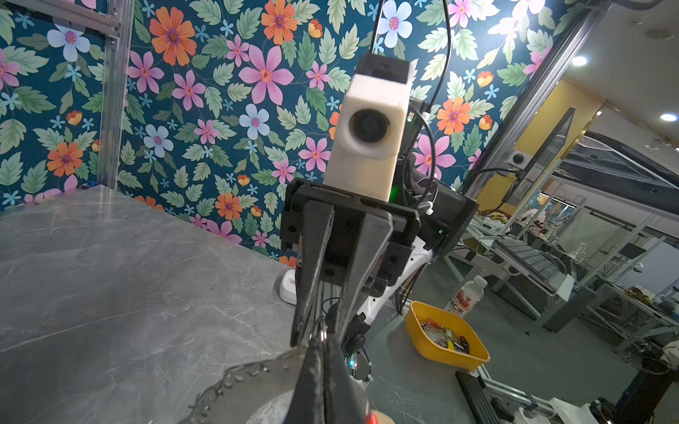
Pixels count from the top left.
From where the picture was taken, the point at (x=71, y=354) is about 14.3 inches away.
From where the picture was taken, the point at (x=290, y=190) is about 7.6 inches away.
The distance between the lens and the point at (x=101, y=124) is 26.3 inches.
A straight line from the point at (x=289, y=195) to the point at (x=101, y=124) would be 31.5 inches long.
